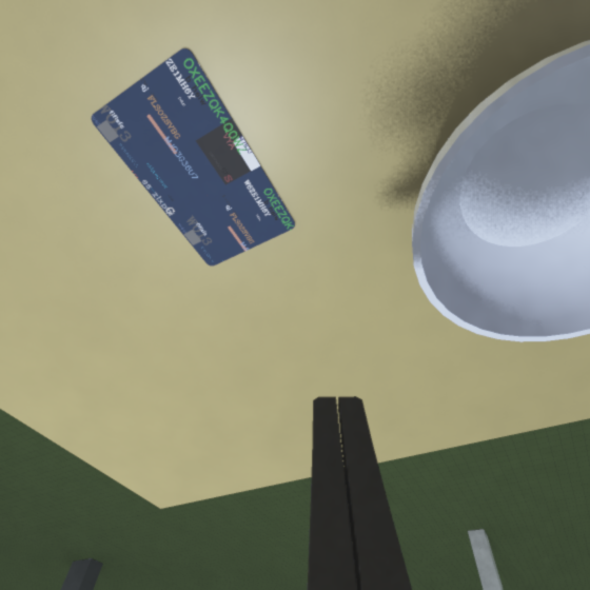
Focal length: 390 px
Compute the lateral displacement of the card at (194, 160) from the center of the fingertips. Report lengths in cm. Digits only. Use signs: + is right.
-5.8
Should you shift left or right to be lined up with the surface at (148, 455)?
left
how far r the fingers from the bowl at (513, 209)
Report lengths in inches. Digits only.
4.9
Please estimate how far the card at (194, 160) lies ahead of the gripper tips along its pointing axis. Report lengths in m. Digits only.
0.098
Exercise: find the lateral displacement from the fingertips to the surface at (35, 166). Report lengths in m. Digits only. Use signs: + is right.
-0.134
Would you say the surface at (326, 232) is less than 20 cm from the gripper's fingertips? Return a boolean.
true
